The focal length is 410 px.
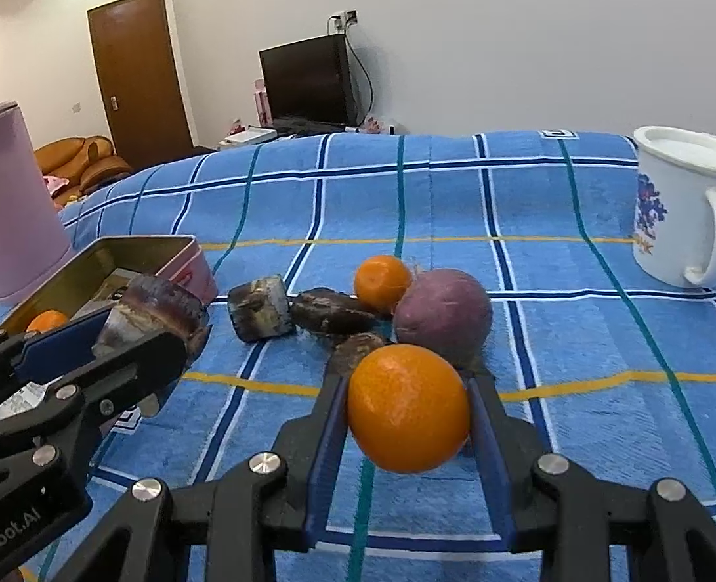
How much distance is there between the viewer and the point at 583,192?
0.30m

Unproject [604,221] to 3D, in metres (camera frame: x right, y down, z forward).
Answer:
(0.207, -0.059, 0.291)

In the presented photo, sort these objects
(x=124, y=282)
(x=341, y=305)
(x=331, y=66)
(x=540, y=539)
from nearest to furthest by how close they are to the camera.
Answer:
(x=540, y=539)
(x=341, y=305)
(x=124, y=282)
(x=331, y=66)

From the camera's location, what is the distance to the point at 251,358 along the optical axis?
233mm

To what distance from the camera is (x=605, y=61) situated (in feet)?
2.83

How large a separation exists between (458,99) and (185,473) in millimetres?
1508

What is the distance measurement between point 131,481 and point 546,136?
0.41 metres

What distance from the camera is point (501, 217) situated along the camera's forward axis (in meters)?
0.32

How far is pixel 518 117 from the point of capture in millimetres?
1208

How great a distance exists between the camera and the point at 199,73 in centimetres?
326.3

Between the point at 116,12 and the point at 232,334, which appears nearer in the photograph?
the point at 232,334

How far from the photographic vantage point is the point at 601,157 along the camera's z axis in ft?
0.98

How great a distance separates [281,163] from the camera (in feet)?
1.28

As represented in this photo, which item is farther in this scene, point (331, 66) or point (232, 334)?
point (331, 66)

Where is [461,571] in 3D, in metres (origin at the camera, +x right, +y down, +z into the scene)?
(0.034, 0.103, 0.118)

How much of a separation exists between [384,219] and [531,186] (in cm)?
13.1

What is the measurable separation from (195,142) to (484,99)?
3.80 metres

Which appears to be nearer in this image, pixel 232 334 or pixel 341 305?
pixel 341 305

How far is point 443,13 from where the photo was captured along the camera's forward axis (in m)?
1.20

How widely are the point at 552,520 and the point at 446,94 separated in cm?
157.5

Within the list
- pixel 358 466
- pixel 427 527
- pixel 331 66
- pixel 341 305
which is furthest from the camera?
pixel 331 66

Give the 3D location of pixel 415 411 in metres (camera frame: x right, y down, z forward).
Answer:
(0.015, 0.032, 0.103)

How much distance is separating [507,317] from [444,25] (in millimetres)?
1431
